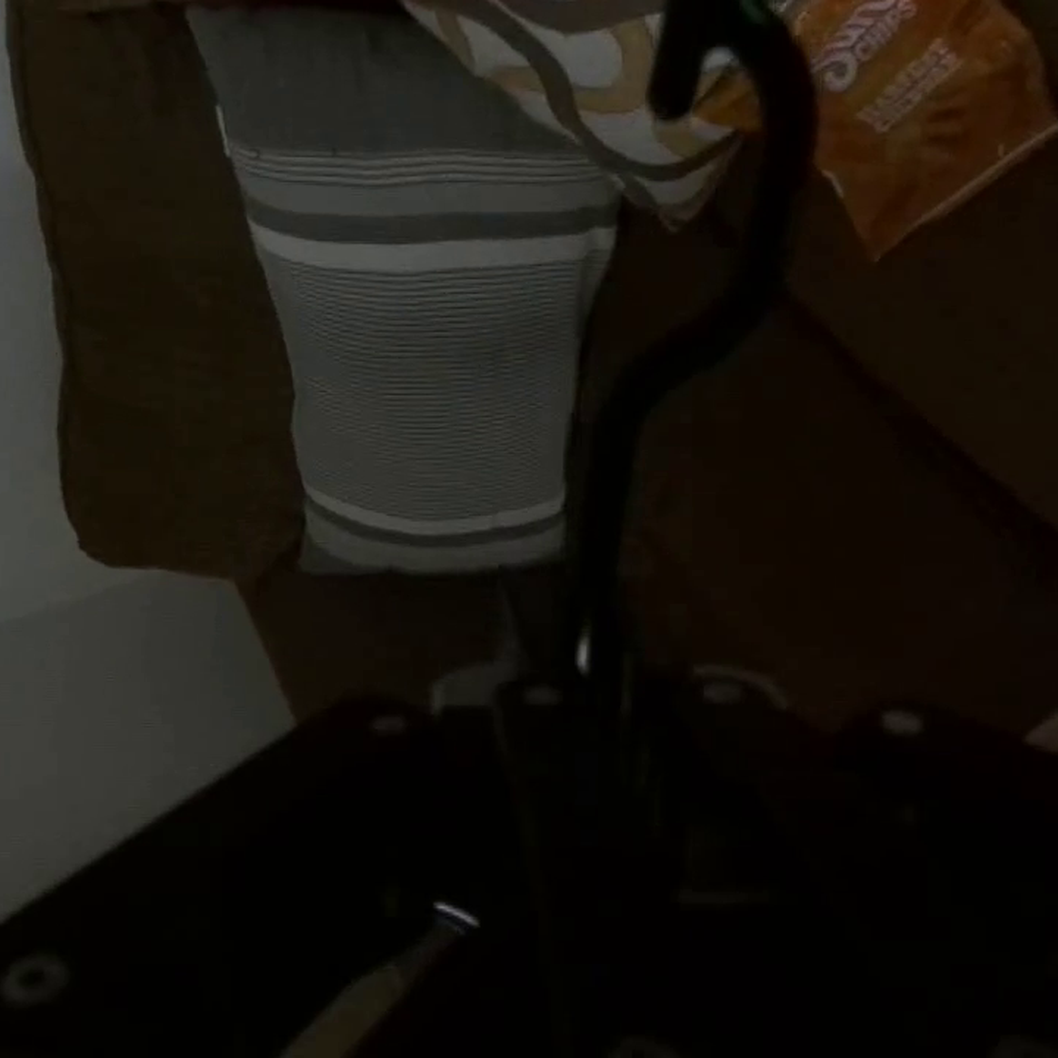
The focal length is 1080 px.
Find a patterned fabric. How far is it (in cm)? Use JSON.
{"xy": [431, 210], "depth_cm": 80.2}
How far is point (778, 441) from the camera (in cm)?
76.1
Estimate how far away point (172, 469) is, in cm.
117.9
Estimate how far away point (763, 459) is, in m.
0.779
